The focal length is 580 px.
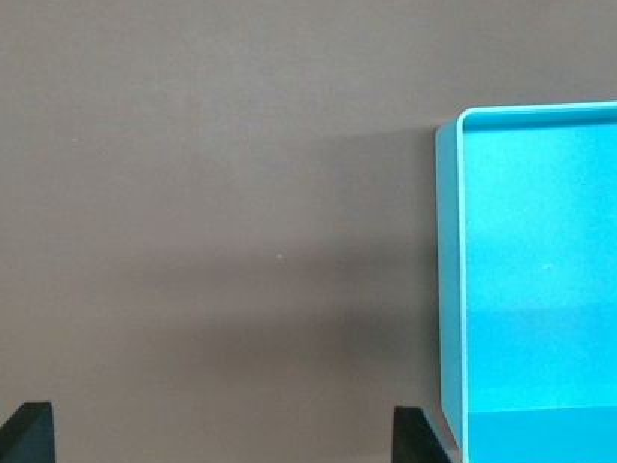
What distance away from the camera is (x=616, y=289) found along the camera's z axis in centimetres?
61.3

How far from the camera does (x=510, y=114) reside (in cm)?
50.7

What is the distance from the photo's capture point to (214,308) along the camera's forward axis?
1.944ft

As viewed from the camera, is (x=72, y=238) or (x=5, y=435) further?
(x=72, y=238)

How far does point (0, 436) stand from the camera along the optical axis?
0.416 ft

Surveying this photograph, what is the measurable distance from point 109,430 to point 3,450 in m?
0.527

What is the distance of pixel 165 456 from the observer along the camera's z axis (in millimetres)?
609

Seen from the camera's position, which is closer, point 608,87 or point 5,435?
point 5,435

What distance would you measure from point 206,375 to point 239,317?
7.1cm

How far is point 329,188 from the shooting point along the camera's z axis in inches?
23.04

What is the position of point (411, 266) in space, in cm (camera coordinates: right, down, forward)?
(10.4, 3.5, 60.0)

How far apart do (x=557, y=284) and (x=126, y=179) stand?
17.78 inches

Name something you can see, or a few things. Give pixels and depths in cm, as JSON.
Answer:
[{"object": "empty light-blue bin", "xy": [450, 284], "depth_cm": 54.8}]

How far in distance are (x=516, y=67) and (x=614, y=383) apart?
1.118 feet

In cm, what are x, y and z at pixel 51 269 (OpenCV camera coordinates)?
(-26.5, 3.9, 57.7)

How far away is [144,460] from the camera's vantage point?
60.8 centimetres

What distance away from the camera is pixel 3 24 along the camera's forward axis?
1.787 feet

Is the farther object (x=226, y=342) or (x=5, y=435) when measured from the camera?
(x=226, y=342)
